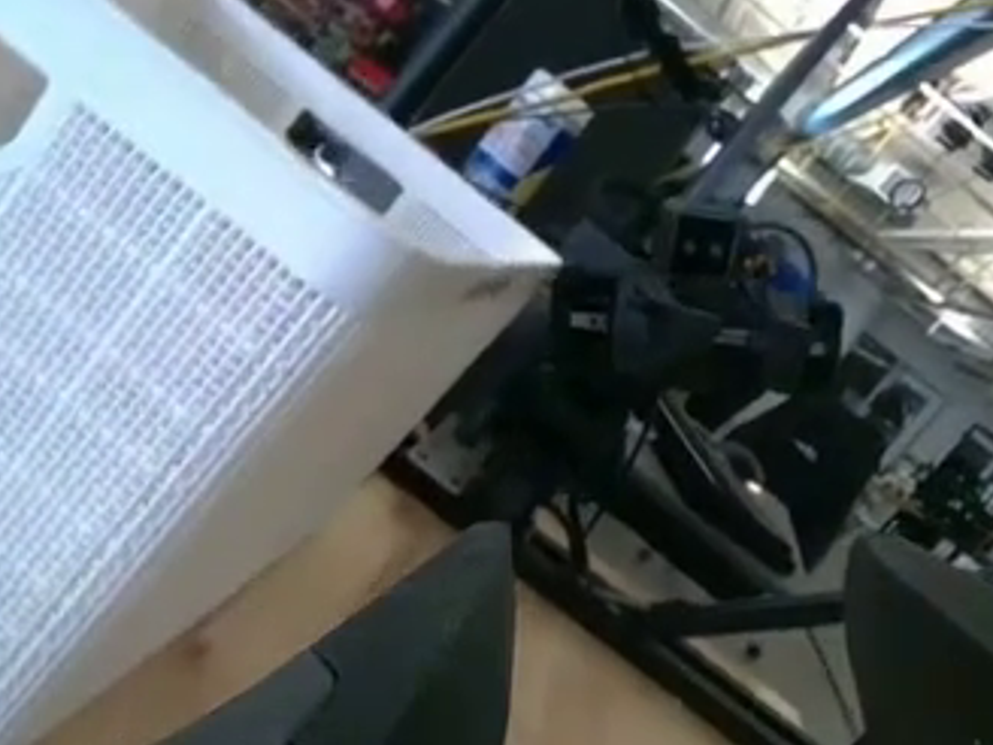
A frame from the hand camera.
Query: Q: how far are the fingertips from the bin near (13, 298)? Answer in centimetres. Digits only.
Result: 24.3
